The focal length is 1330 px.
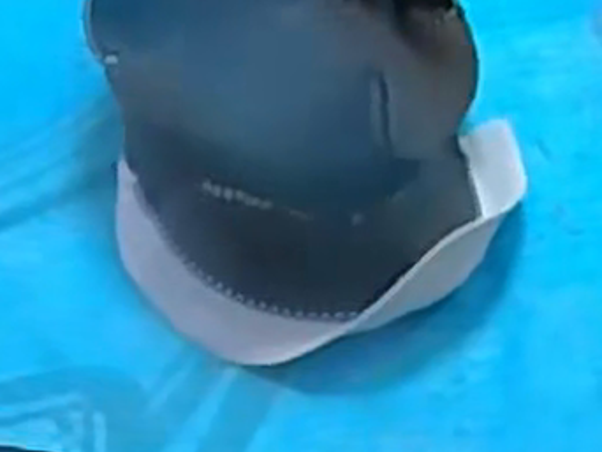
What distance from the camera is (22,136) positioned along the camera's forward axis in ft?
2.177

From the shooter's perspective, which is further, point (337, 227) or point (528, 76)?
point (528, 76)

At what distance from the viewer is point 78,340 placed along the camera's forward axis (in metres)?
0.560

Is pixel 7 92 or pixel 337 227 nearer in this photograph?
pixel 337 227

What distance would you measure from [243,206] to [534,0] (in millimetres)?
246

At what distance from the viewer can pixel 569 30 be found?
699mm

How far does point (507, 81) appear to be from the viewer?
2.187 ft

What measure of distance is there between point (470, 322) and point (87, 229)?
0.182 meters

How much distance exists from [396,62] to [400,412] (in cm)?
15.5

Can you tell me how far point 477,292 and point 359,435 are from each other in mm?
89

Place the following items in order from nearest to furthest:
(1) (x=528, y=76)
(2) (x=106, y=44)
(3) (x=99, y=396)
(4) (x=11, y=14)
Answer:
1. (3) (x=99, y=396)
2. (2) (x=106, y=44)
3. (1) (x=528, y=76)
4. (4) (x=11, y=14)

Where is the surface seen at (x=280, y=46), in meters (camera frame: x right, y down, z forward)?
(-0.009, -0.077, 0.570)

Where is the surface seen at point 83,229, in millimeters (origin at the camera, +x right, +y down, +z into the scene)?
(-100, 2, 612)

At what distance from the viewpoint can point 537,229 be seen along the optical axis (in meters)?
0.593

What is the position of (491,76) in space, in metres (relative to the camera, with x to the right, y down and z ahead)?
(0.095, -0.075, 0.667)

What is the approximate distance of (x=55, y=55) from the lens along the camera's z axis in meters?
0.708

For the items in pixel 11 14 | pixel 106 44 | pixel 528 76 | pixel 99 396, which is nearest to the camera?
pixel 99 396

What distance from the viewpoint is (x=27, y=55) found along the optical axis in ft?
2.328

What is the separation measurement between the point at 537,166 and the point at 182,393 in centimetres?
20.5

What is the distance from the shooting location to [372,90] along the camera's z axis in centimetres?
52.7

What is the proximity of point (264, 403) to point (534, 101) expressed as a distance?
0.224m

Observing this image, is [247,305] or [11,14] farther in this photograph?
[11,14]

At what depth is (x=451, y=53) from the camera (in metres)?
0.619
